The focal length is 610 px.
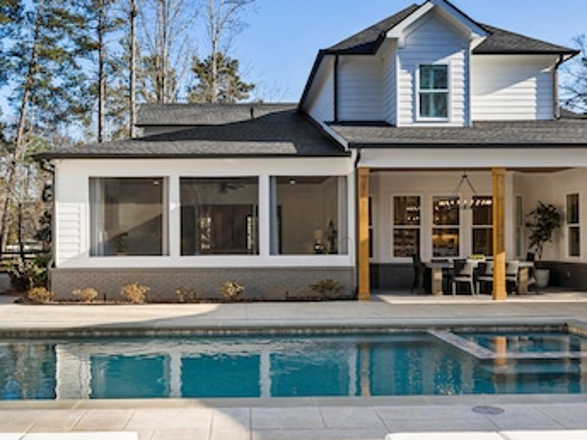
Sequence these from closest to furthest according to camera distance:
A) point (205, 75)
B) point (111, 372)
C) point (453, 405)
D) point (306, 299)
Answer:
point (453, 405) < point (111, 372) < point (306, 299) < point (205, 75)

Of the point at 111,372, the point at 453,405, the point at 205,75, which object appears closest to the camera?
the point at 453,405

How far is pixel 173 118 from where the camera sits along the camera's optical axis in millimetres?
17997

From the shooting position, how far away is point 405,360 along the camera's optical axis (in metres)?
8.39

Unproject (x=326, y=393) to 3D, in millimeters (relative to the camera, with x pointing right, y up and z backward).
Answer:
(364, -1923, -6799)

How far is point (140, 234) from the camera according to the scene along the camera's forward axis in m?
13.2

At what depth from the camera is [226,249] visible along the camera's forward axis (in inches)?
524

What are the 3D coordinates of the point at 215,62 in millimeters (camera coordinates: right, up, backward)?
(-3354, 6765, -26325)

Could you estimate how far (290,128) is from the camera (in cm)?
1554

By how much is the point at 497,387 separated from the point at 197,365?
3684mm

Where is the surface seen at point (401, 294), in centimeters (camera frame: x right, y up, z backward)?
(250, -173, -1441)

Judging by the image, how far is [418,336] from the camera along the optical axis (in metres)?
9.81

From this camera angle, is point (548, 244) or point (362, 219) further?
point (548, 244)

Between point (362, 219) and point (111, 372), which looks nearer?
point (111, 372)

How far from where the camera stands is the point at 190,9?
25.8 meters

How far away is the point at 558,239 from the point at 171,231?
398 inches

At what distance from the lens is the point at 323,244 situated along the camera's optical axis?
44.1ft

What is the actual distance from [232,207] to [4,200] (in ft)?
81.6

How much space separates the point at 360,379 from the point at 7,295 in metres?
10.7

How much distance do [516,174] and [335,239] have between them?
244 inches

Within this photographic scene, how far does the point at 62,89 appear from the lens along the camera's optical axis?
27.8 meters

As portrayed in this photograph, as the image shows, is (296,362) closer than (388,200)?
Yes

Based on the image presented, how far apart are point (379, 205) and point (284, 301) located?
418 cm
